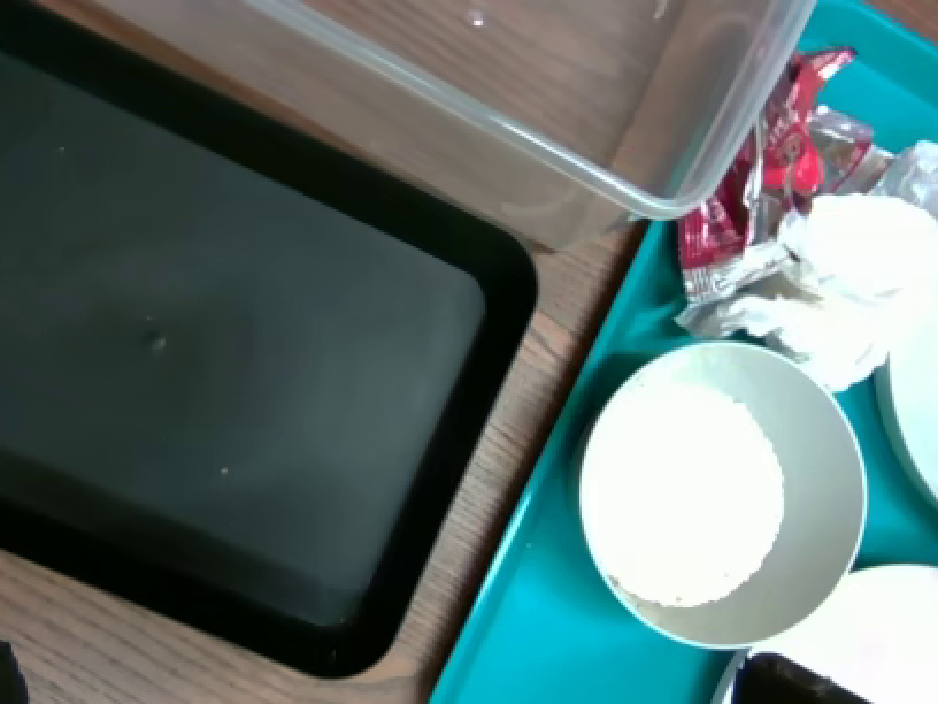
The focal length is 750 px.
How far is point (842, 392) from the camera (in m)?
0.348
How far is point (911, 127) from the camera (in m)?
0.359
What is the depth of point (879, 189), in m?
0.330
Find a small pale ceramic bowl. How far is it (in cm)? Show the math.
Position in the image: (748, 371)
Edges: (618, 598), (824, 391)
Span in the image = sqrt((824 - 618)^2 + (598 - 391)^2) = 292 px
Actual span ≈ 11.9 cm
Distance from the camera = focal length * actual span / span in the image = 750 * 11.9 / 292 = 30.6 cm
